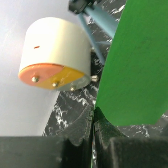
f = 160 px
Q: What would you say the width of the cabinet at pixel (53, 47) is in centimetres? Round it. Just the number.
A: 22
